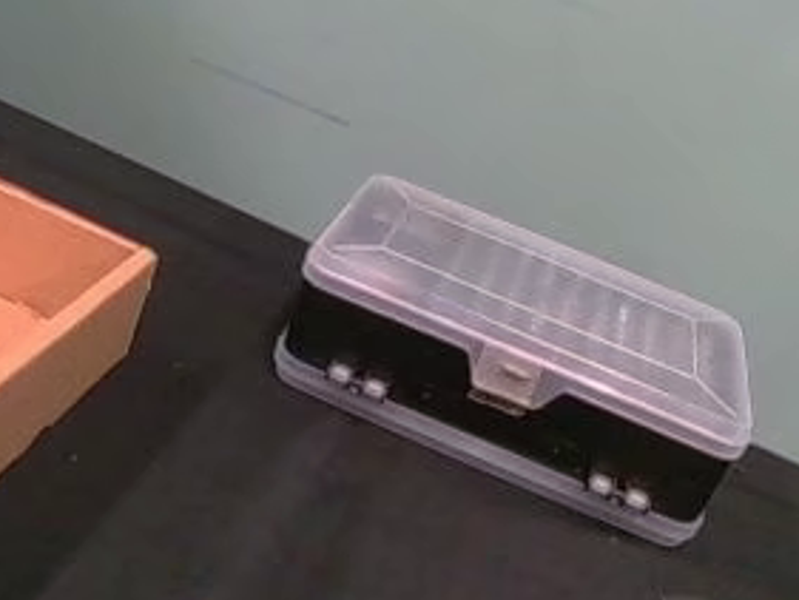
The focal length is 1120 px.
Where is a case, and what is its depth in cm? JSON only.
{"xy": [499, 345], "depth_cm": 36.3}
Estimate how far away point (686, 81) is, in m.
0.66
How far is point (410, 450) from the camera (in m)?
0.38
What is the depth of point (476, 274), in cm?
39.4
